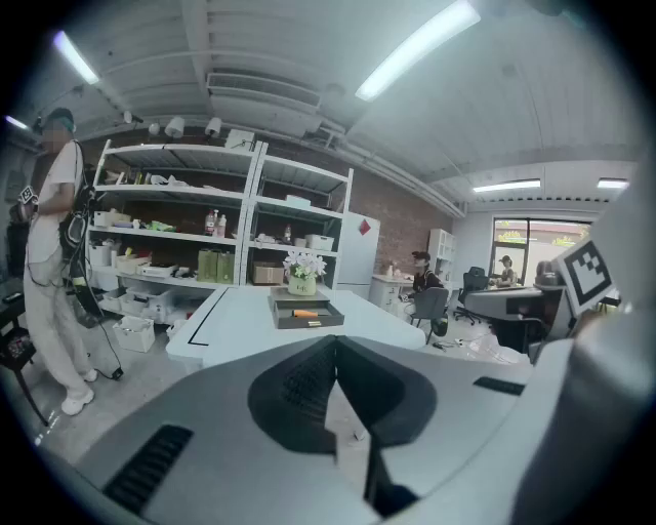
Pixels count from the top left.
depth from camera for the spot at 387,196
A) 2.7 metres
B) 1.6 metres
A
Looking at this photo, is the spot at 406,254 or the spot at 210,247 farther from where the picture was taken?
A) the spot at 406,254
B) the spot at 210,247
A
Is it the case that the spot at 400,231 is closer to the camera than the spot at 380,290?
A) Yes
B) No
B
From this vantage point, how far off is the spot at 457,216?
A) 5.3 metres
B) 8.2 metres
C) 3.4 metres
D) 2.2 metres
C
At what distance from the camera does the spot at 392,305 appear?
A) 0.8 metres
B) 1.3 metres
C) 1.9 metres
C
How much is the distance from the spot at 400,231 to the spot at 406,254?
A) 0.3 metres
B) 0.1 metres
C) 0.5 metres
C
